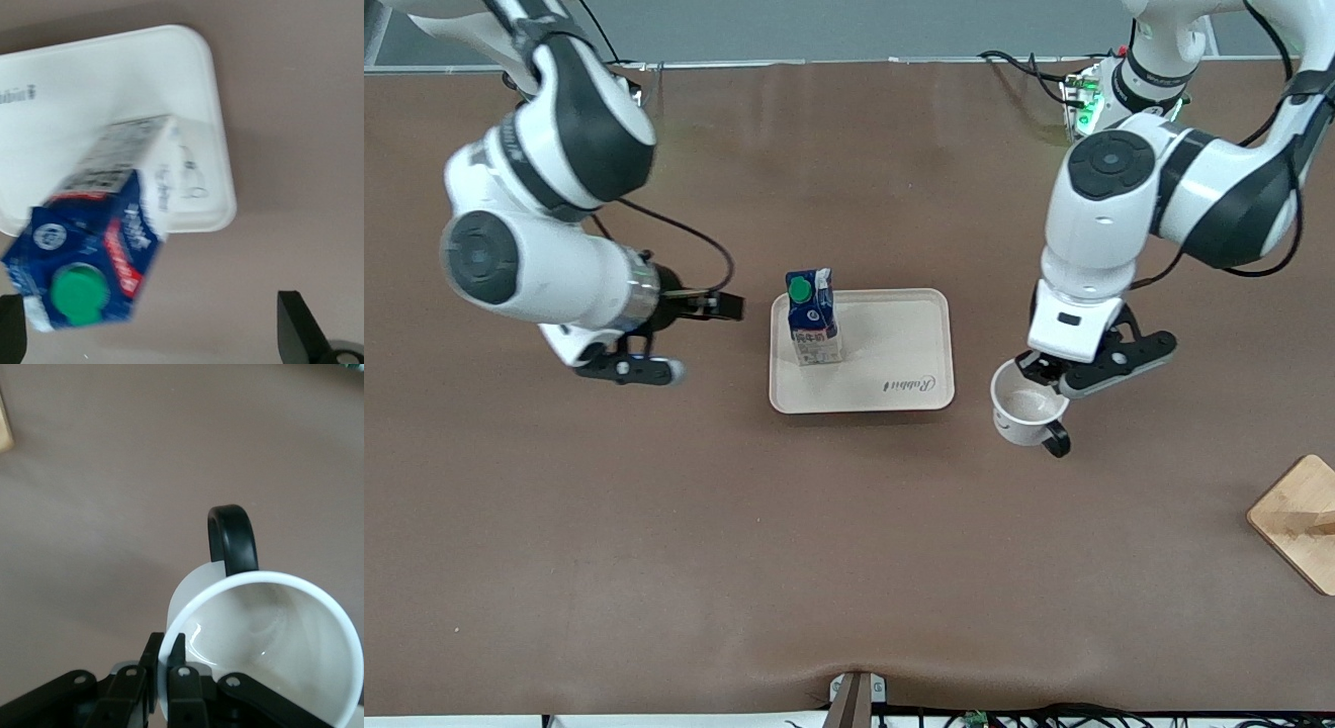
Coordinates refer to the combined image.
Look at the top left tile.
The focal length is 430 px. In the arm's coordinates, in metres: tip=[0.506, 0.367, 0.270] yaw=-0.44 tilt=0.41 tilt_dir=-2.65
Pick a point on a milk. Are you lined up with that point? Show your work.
Milk: at (93, 252)
Going straight down, the gripper lands at: (236, 87)
Gap right in the image ≈ -0.063 m
Gap up in the image ≈ -0.051 m
Image right, in the arm's axes = (cos(yaw), sin(yaw)) = (cos(-0.44), sin(-0.44)) = (0.905, -0.426)
Image up, in the arm's axes = (-sin(yaw), cos(yaw)) = (0.426, 0.905)
Move = gap right × image right + gap up × image up = -0.063 × (0.905, -0.426) + (-0.051) × (0.426, 0.905) = (-0.079, -0.019) m
Goal = tip + move = (0.506, 0.367) + (-0.079, -0.019) = (0.427, 0.348) m
Distance to move = √((-0.079)² + (-0.019)²) = 0.081 m
Lined up (within 0.02 m)? 0.081 ≥ 0.02, so no
